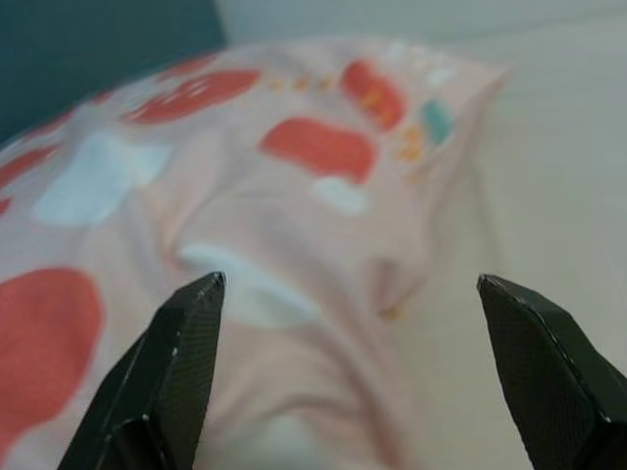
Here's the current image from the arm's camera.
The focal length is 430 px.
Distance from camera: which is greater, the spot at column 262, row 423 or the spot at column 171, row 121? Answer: spot at column 171, row 121
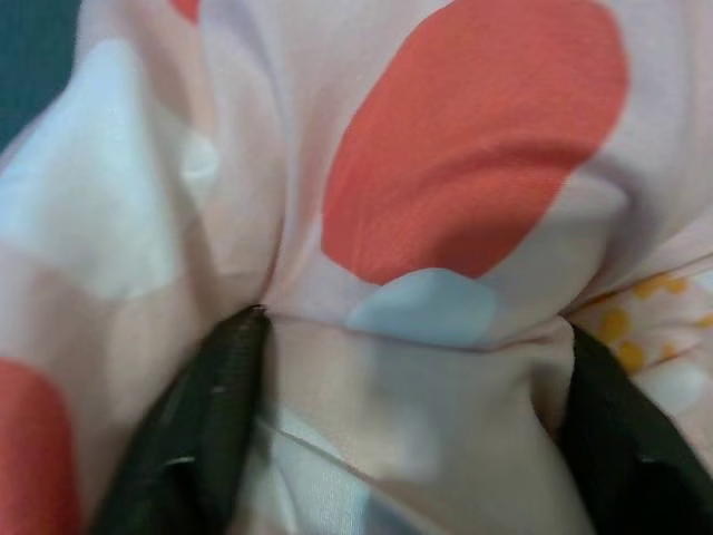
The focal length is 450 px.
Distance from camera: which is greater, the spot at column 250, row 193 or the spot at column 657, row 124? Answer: spot at column 250, row 193
